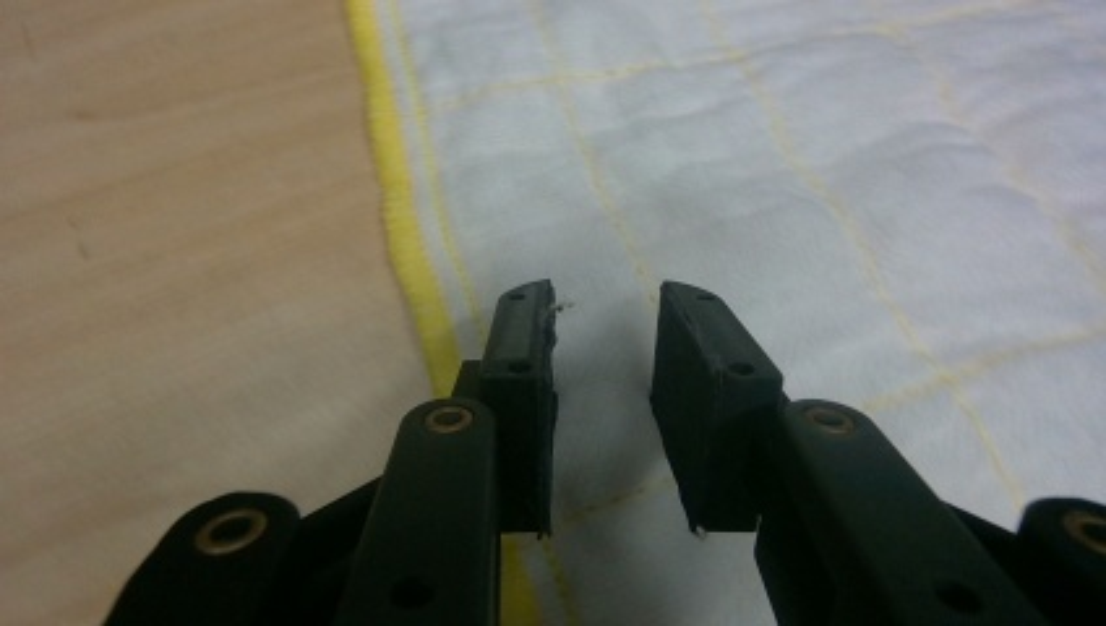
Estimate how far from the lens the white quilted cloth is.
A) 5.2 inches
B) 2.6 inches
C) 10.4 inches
A)
